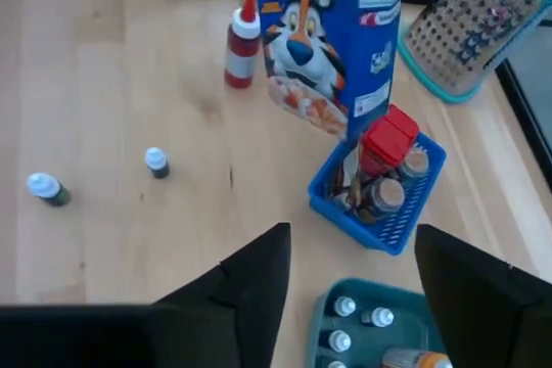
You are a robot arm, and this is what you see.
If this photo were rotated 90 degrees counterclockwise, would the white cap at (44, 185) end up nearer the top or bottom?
Bottom
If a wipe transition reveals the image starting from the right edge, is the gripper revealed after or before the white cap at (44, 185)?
Before
